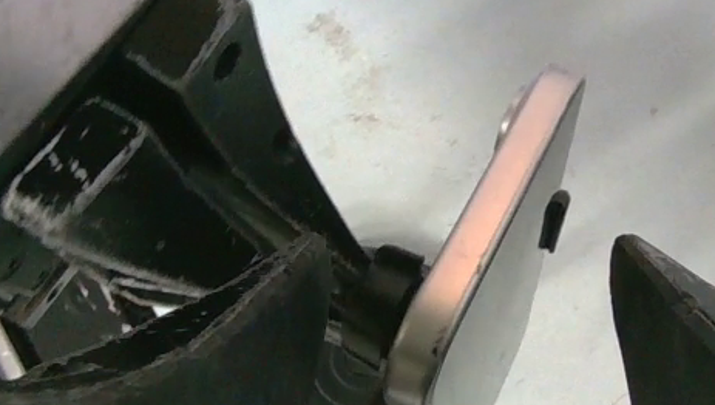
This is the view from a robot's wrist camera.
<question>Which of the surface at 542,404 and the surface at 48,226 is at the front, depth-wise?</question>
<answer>The surface at 48,226</answer>
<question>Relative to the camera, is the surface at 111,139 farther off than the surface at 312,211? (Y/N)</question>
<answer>N</answer>
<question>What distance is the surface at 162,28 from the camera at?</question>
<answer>About 11.5 cm</answer>
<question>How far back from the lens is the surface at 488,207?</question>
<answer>About 10.7 cm</answer>
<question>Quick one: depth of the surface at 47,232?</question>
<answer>About 10.6 cm</answer>
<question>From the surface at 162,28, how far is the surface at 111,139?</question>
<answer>About 2.1 cm</answer>
